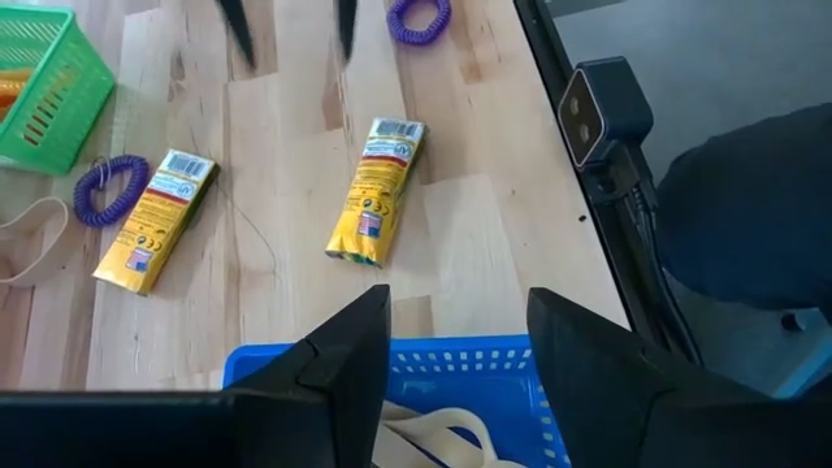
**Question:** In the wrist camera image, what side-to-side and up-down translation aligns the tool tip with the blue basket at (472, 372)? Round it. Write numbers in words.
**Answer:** right: two centimetres, then down: eight centimetres

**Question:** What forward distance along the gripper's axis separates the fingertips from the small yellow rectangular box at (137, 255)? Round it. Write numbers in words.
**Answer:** fourteen centimetres

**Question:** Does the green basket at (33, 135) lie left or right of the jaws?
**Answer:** left

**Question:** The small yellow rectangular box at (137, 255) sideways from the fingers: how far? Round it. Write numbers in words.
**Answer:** left: nineteen centimetres

